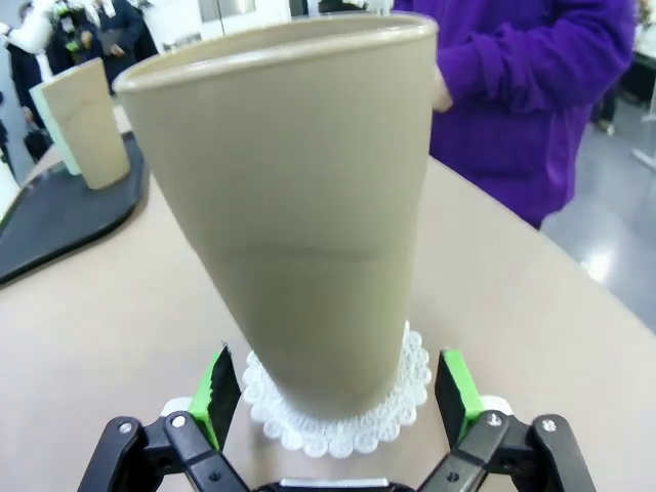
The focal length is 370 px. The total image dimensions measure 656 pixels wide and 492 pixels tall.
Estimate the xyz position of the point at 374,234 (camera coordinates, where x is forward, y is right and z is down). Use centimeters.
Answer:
(9.4, 1.1, -0.5)

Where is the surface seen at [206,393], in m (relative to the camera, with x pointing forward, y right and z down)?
(0.109, -0.040, 0.044)

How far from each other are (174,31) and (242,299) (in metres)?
4.109

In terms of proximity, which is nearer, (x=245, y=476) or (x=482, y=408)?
(x=482, y=408)

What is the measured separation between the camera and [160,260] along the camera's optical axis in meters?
0.275

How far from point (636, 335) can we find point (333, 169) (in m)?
0.208

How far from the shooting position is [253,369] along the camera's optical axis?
0.188 meters

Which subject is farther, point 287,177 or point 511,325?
point 511,325

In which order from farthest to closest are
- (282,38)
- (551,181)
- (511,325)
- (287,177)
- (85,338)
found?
1. (551,181)
2. (85,338)
3. (511,325)
4. (282,38)
5. (287,177)

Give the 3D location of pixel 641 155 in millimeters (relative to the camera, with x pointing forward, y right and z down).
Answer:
(2102, 2406, -783)

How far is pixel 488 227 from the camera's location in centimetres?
25.7

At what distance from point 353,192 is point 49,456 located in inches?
8.82

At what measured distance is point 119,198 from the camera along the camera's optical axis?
1.221 feet

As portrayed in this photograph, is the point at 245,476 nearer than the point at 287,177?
No

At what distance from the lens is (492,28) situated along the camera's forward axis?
0.414 m

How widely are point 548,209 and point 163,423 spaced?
1.989 ft

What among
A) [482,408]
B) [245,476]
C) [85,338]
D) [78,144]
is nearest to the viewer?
[482,408]

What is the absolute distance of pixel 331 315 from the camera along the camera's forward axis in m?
0.109

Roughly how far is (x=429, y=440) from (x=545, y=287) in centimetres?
12.3

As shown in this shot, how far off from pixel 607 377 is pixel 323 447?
149mm

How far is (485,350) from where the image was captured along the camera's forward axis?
7.05 inches

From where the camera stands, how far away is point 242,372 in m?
0.188

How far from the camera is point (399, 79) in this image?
70 mm
